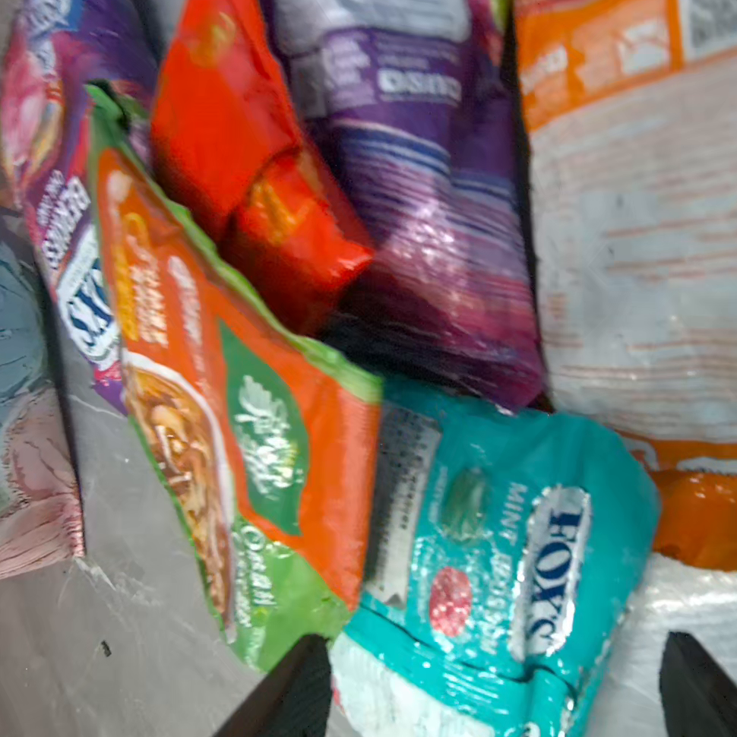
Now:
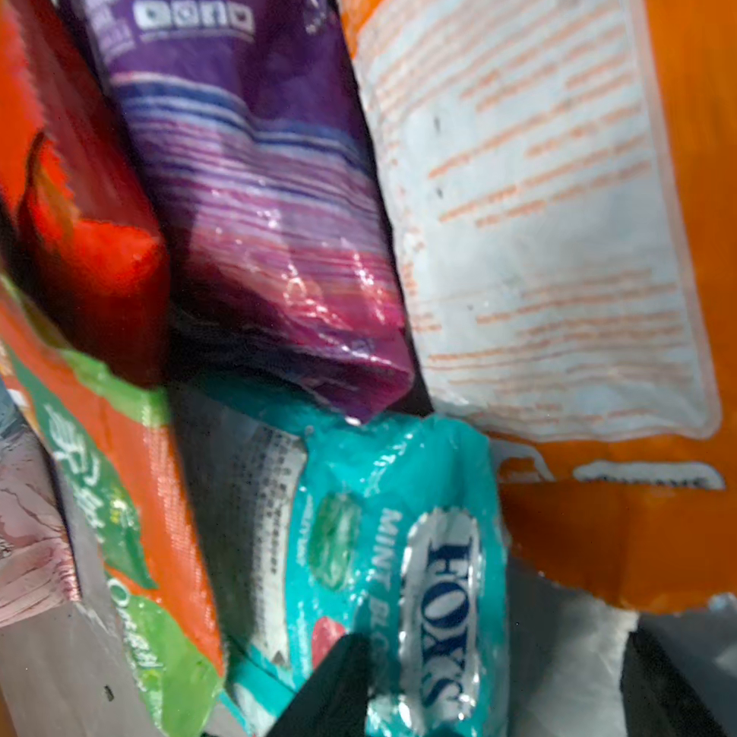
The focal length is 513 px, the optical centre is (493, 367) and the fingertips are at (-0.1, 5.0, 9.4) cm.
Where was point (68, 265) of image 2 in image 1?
[270, 262]
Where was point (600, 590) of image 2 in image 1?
[681, 554]
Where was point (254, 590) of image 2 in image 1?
[379, 542]
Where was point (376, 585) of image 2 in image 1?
[502, 542]
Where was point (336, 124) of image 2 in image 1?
[506, 176]
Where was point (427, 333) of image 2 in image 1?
[566, 349]
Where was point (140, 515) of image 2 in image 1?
[313, 472]
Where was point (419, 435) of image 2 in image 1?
[549, 426]
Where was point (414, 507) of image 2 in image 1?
[539, 482]
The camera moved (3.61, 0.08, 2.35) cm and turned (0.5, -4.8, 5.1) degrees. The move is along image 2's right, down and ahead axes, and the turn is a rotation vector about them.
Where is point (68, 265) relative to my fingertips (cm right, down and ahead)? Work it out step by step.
Same point in image 1: (270, 262)
Lens distortion: small
With the camera's turn undone = (270, 262) rotated by (-0.5, 4.8, -5.1) degrees = (312, 288)
Parallax in x = 312 - 68 = 244 px
Pixels from centre = 312 - 493 = -181 px
Depth = (focal length * move right - pixels from centre * move ahead) / parallax = (513 * 3.61 - (-181) * 2.35) / 244 = (1851.93 - (-425.35)) / 244 = 2277.28 / 244 = 9.3 cm
Right of the camera ~ -7.7 cm
Down from the camera ~ -1.7 cm
From the fingertips = (right, down, depth) - fingertips = (-7.7, -1.7, 9.3) - (-0.1, 5.0, 9.4) = (-7.6, -6.7, -0.1) cm
Between the fingers? no
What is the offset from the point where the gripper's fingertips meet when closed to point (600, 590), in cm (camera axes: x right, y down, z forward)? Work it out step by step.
Same point in image 1: (681, 554)
Lens distortion: small
With the camera's turn undone = (681, 554) rotated by (-0.5, 4.8, -5.1) degrees = (749, 546)
Parallax in x = 749 - 600 = 149 px
Pixels from centre = 749 - 493 = 256 px
Depth = (focal length * move right - pixels from centre * move ahead) / parallax = (513 * 3.61 - 256 * 2.35) / 149 = (1851.93 - 601.6) / 149 = 1250.33 / 149 = 8.4 cm
Right of the camera ~ 1.8 cm
Down from the camera ~ 3.4 cm
From the fingertips = (right, down, depth) - fingertips = (1.8, 3.4, 8.4) - (-0.1, 5.0, 9.4) = (1.9, -1.6, -1.0) cm
Between the fingers? no
